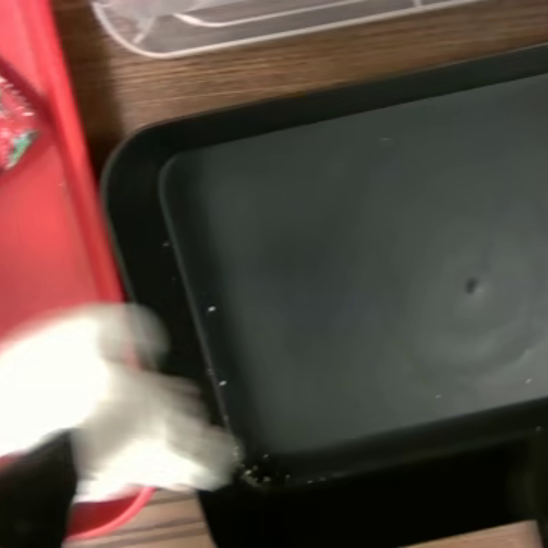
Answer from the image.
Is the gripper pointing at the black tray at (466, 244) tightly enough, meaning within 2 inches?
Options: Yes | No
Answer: No
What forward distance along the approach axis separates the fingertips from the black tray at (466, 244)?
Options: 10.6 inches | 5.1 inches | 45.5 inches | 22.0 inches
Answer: 5.1 inches
